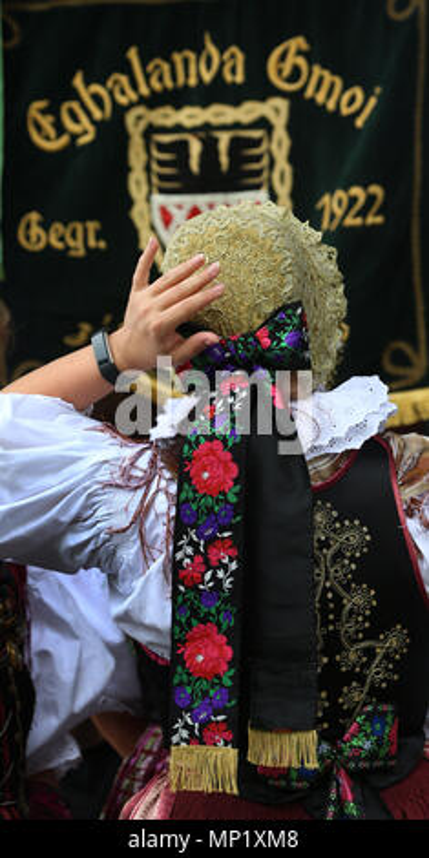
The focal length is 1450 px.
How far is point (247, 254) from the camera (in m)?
1.542
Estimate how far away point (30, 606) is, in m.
1.875
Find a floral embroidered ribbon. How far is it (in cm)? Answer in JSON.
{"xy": [225, 581], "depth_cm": 151.3}
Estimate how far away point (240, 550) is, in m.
1.514
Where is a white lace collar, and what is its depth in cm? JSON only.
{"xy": [316, 417], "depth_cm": 159.3}
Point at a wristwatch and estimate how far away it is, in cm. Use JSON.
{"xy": [104, 356], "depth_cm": 159.1}
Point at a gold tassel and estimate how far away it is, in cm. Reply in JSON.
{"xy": [203, 769], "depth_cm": 150.4}
